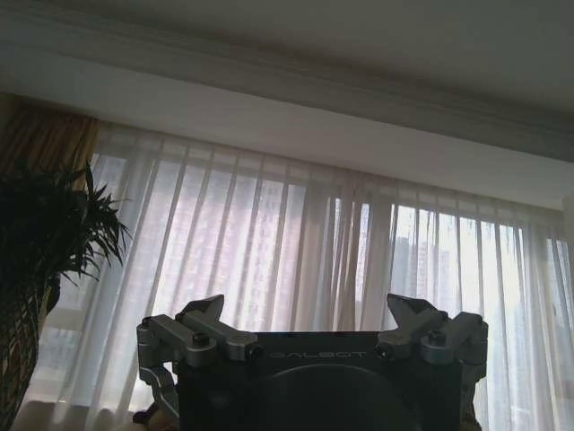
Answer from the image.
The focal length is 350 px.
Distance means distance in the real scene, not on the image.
Point (152,119) lies at a distance from point (146,105) of about 0.2 m.
Point (456,229) lies at a distance from point (298,70) of about 1.8 m.
Point (496,168) lies at a distance from point (154,276) of about 2.3 m.
